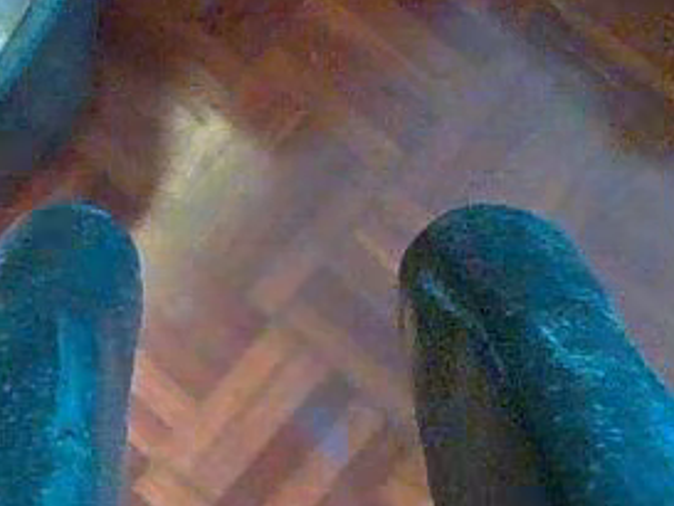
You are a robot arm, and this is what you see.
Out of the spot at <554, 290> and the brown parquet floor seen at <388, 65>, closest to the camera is the spot at <554, 290>.
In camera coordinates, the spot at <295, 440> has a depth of 62.8 cm.
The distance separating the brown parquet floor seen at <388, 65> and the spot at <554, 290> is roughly 59.2 cm.
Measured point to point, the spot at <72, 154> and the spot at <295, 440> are 23.2 cm apart.
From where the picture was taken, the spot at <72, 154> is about 63.2 cm away.
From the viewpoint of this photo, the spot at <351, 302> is 64.2 cm away.
